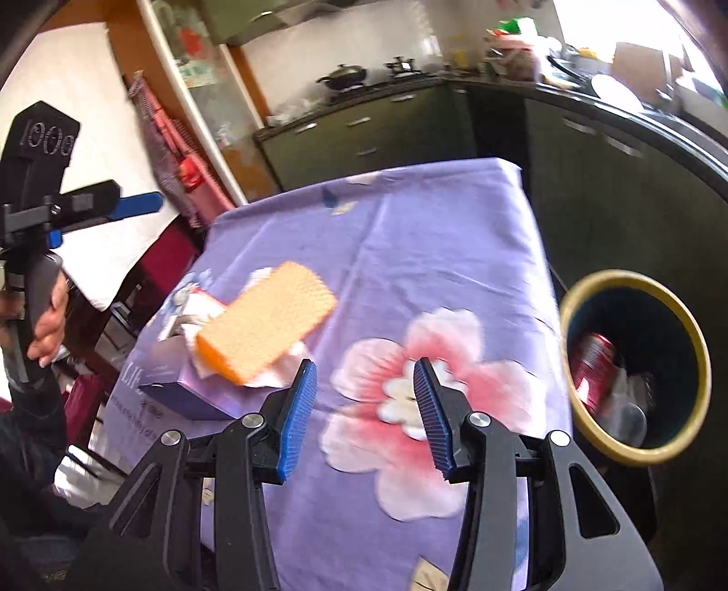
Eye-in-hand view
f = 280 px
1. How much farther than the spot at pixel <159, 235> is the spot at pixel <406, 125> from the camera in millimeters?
Approximately 458 mm
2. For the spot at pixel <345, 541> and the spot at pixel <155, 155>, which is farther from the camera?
The spot at pixel <155, 155>
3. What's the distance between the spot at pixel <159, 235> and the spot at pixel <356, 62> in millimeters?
Approximately 1849 mm
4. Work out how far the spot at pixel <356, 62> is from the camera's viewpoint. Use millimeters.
Approximately 1594 mm
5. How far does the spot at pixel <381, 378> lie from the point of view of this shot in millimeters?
Approximately 217 mm
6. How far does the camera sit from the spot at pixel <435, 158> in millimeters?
Approximately 1690 mm
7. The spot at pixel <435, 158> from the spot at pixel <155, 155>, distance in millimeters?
Approximately 1694 mm
